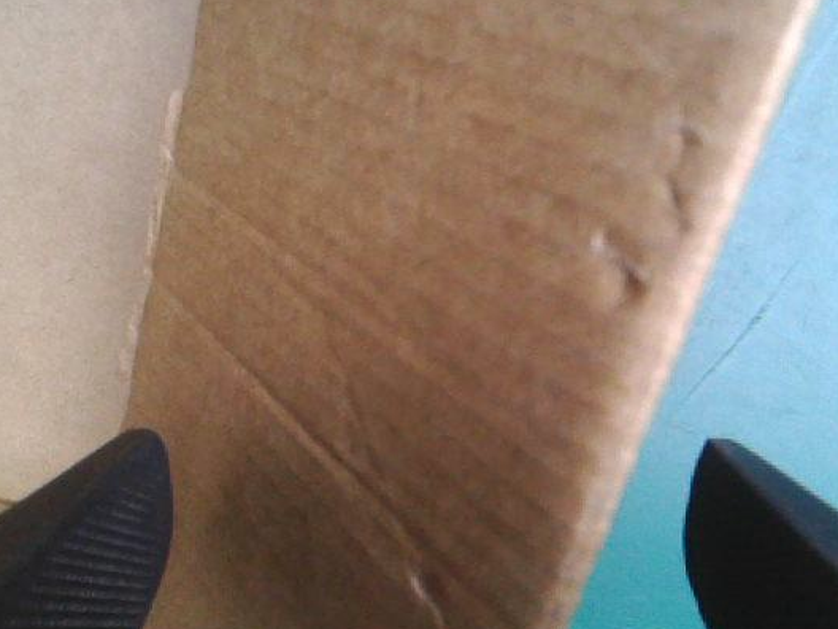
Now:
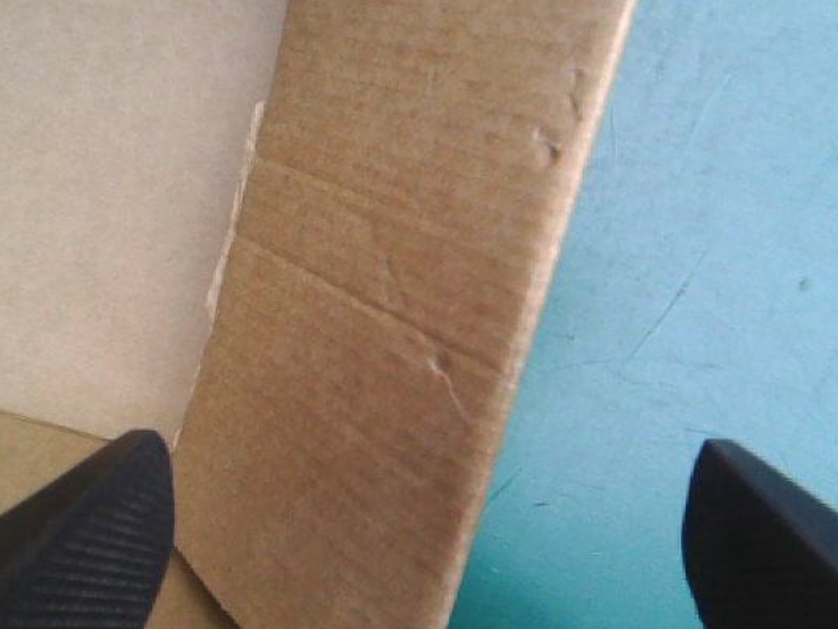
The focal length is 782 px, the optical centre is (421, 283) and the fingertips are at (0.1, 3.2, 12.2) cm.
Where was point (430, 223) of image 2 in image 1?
[411, 347]
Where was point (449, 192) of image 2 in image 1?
[442, 305]
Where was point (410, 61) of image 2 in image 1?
[380, 63]
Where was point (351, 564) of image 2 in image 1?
out of view
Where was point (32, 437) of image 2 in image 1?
out of view
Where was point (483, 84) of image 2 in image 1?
[502, 128]
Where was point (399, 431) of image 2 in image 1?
out of view
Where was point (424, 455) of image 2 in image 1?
out of view
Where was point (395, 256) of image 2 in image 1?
[359, 383]
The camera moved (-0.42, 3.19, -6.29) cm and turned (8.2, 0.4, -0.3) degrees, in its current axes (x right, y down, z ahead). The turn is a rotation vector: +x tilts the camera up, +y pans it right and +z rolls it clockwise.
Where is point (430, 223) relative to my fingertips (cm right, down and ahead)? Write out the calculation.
In image 1: (411, 347)
Lens distortion: small
Without the rotation = (411, 347) rotated by (-8.2, -0.4, 0.3) degrees = (405, 462)
Shift in y = 462 - 223 = 239 px
Pixels from centre = 462 - 283 = 179 px
Depth = (focal length · move down - pixels from centre · move ahead) / shift = (782 · 3.19 - 179 · (-6.29)) / 239 = (2494.58 - (-1125.91)) / 239 = 3620.49 / 239 = 15.1 cm
Right of the camera = (x - centre x) · depth / focal length = (430 - 421) · 15.1 / 782 = 0.2 cm
Down from the camera = (y - centre y) · depth / focal length = (223 - 283) · 15.1 / 782 = -1.2 cm
From the fingertips = (right, down, depth) - fingertips = (0.2, -1.2, 15.1) - (0.1, 3.2, 12.2) = (0.1, -4.4, 2.9) cm
Between the fingers? no
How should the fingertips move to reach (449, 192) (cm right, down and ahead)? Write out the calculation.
In image 1: (442, 305)
Lens distortion: small
Without the rotation = (442, 305) rotated by (-8.2, -0.4, 0.3) degrees = (436, 418)
Shift in y = 418 - 192 = 226 px
Pixels from centre = 418 - 283 = 135 px
Depth = (focal length · move down - pixels from centre · move ahead) / shift = (782 · 3.19 - 135 · (-6.29)) / 226 = (2494.58 - (-849.15)) / 226 = 3343.73 / 226 = 14.8 cm
Right of the camera = (x - centre x) · depth / focal length = (449 - 421) · 14.8 / 782 = 0.5 cm
Down from the camera = (y - centre y) · depth / focal length = (192 - 283) · 14.8 / 782 = -1.7 cm
From the fingertips = (right, down, depth) - fingertips = (0.5, -1.7, 14.8) - (0.1, 3.2, 12.2) = (0.4, -4.9, 2.6) cm
Between the fingers? no
